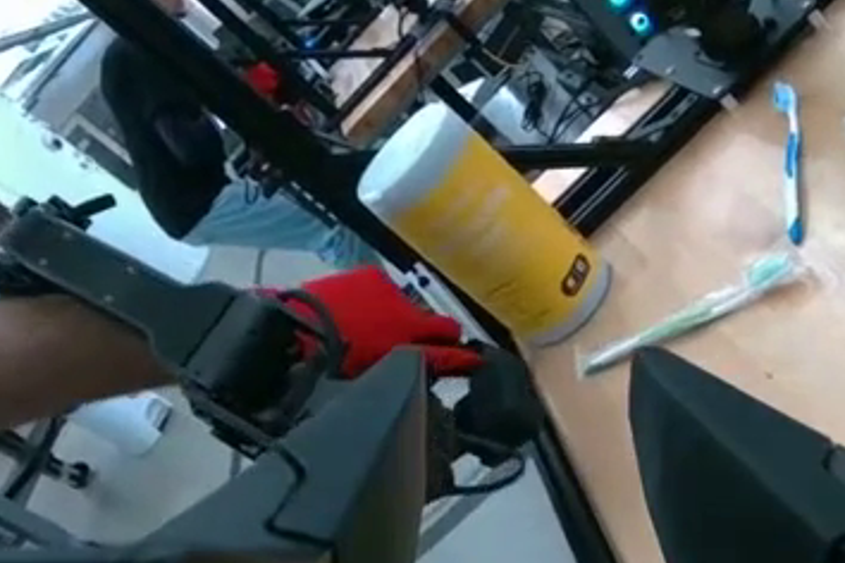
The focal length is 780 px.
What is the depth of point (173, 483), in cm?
382.5
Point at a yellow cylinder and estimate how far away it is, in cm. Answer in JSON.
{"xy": [438, 187], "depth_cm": 60.7}
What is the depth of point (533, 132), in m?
2.888
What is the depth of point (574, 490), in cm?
55.4
